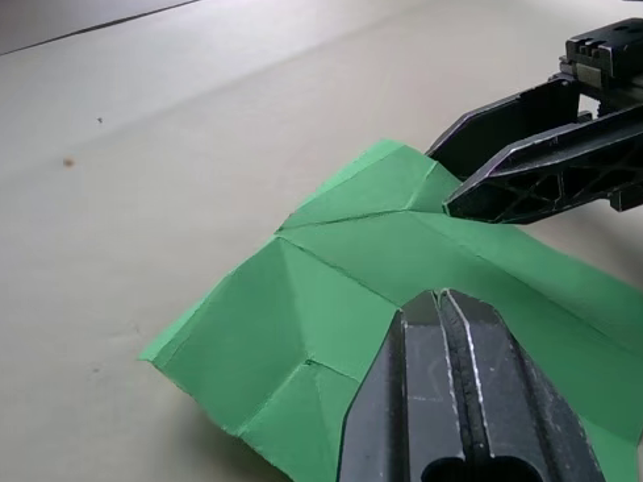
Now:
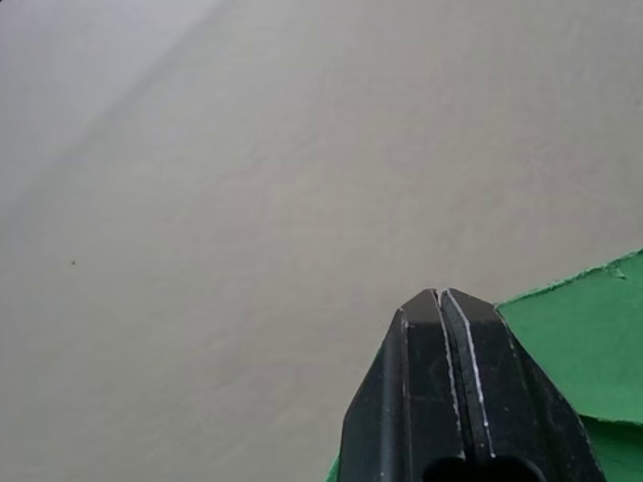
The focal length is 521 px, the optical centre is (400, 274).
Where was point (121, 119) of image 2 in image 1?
[206, 114]
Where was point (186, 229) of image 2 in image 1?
[230, 179]
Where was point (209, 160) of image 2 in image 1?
[251, 151]
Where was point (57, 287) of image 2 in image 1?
[150, 183]
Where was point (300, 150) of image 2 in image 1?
[303, 163]
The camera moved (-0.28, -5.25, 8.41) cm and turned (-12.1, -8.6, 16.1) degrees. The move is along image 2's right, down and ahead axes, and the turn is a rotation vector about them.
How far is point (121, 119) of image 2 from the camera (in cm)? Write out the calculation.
Same point in image 1: (206, 114)
Lens distortion: small
With the camera's turn undone = (206, 114) rotated by (12.1, 8.6, -16.1) degrees = (226, 50)
Disparity in x = 226 - 121 = 105 px
Pixels from centre = 226 - 400 = -174 px
Depth = (focal length * move right - pixels from centre * move ahead) / disparity = (521 * (-0.28) - (-174) * 8.41) / 105 = (-145.88 - (-1463.34)) / 105 = 1317.46 / 105 = 12.5 cm
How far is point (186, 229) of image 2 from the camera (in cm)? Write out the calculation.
Same point in image 1: (230, 179)
Lens distortion: small
With the camera's turn undone = (230, 179) rotated by (12.1, 8.6, -16.1) degrees = (271, 109)
Disparity in y = 109 - 229 = -120 px
Pixels from centre = 109 - 274 = -165 px
Depth = (focal length * move down - pixels from centre * move ahead) / disparity = (521 * (-5.25) - (-165) * 8.41) / (-120) = (-2735.25 - (-1387.65)) / (-120) = -1347.6 / (-120) = 11.2 cm
